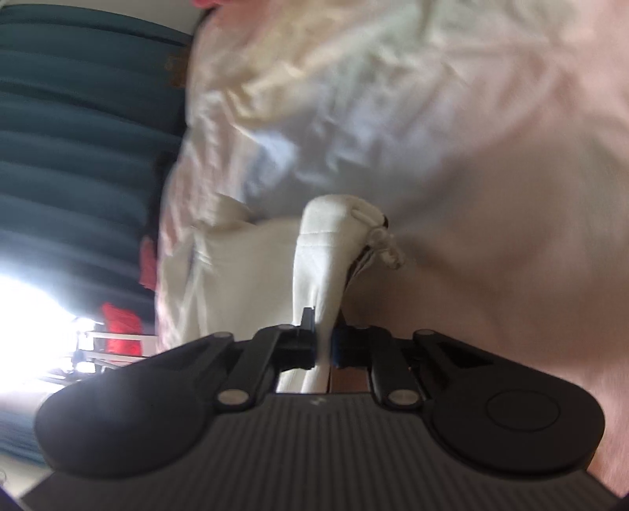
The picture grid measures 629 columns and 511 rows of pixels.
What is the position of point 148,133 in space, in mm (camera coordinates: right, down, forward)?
(-953, -611, 1339)

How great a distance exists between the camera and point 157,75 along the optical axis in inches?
52.44

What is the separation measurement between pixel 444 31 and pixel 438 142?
0.295 ft

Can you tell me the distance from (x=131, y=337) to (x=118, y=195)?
2.493 feet

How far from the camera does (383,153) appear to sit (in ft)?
0.60

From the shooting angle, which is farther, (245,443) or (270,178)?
(270,178)

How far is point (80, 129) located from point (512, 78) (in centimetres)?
180.9

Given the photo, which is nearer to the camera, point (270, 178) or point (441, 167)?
point (441, 167)

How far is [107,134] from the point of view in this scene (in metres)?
1.21

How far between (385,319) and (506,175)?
0.329ft

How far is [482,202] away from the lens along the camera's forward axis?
0.409ft

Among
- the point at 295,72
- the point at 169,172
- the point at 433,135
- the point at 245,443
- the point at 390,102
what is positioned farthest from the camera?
the point at 169,172

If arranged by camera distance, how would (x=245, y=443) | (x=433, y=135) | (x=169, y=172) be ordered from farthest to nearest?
(x=169, y=172) → (x=433, y=135) → (x=245, y=443)

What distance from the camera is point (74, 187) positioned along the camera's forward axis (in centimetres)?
114.9

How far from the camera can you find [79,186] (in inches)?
45.98

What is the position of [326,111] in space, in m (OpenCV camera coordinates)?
(0.005, -0.118, 0.243)

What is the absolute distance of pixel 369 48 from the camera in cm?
20.7

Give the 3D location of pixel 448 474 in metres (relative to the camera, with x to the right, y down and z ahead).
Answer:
(0.021, 0.038, 0.034)

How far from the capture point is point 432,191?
15.1 centimetres

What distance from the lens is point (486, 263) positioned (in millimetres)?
118

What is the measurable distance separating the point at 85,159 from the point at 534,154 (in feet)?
5.85

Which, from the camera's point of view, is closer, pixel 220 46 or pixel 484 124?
pixel 484 124

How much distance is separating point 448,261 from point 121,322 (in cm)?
141.8
